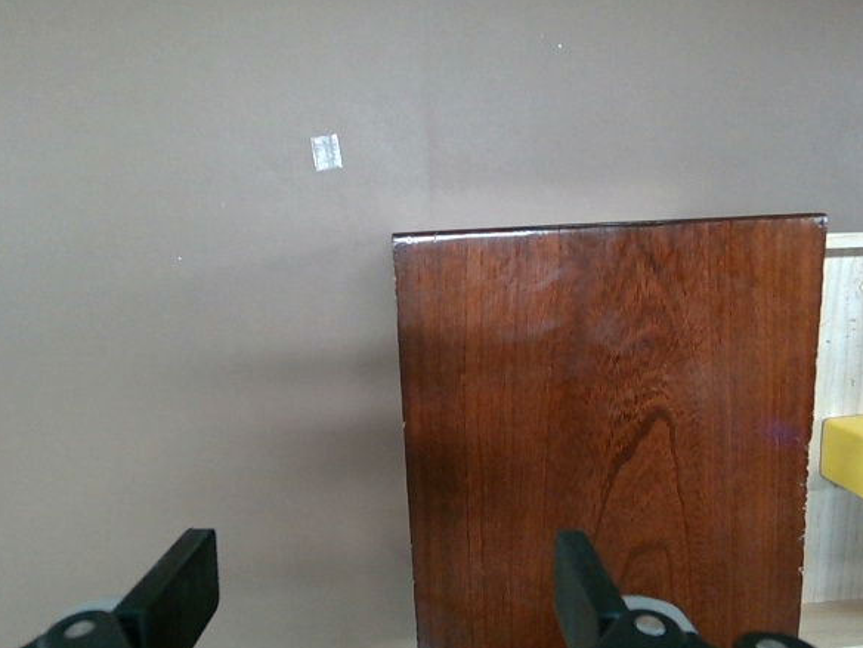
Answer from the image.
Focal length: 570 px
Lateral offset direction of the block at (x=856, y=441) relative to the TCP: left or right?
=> Right
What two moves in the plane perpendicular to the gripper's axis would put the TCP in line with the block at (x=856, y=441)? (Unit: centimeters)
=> 33.4 cm right, 4.1 cm down
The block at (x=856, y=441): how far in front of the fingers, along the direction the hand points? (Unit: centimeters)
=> 25.8 cm
